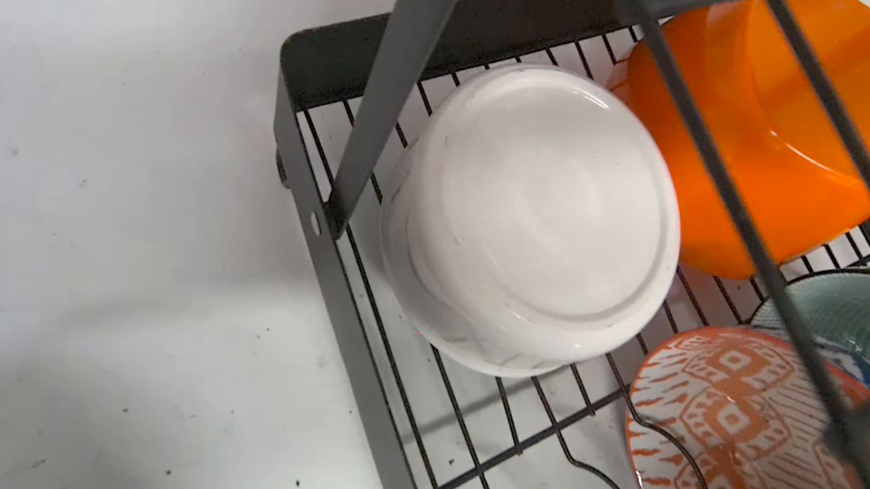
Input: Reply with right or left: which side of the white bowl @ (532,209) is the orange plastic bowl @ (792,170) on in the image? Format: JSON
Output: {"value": "right"}
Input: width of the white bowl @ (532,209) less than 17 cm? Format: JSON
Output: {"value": true}
